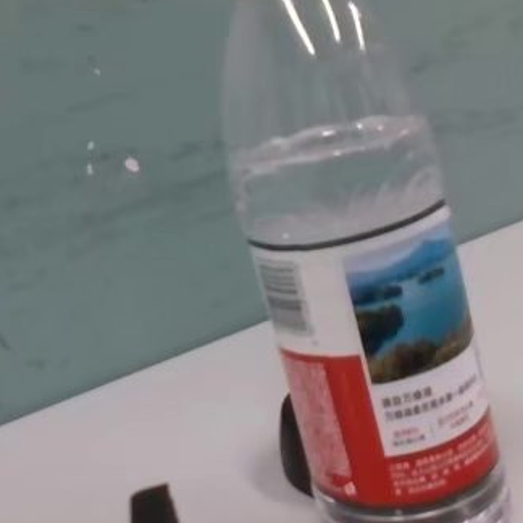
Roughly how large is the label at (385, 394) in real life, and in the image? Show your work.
True size ≈ 8.7 cm
Endpoints: (352, 239), (409, 504)
Size in pixels = √((409 - 352)² + (504 - 239)²) = 271 px
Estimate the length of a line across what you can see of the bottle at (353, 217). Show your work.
True size ≈ 5.9 cm
Endpoints: (250, 243), (442, 195)
Size in pixels = √((442 - 250)² + (243 - 195)²) = 198 px
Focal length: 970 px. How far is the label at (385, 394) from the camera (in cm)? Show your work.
Depth = focal length × true size / size in pixels = 970 × 8.7 / 271 = 31.1 cm
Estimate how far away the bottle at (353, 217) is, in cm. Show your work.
Depth = focal length × true size / size in pixels = 970 × 5.9 / 198 = 28.9 cm
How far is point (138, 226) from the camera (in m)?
0.59
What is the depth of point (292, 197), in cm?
28.7
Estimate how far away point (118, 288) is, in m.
0.59
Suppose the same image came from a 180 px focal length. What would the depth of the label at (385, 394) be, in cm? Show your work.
Depth = focal length × true size / size in pixels = 180 × 8.7 / 271 = 5.8 cm
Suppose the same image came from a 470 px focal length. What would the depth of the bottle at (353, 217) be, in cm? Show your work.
Depth = focal length × true size / size in pixels = 470 × 5.9 / 198 = 14.0 cm
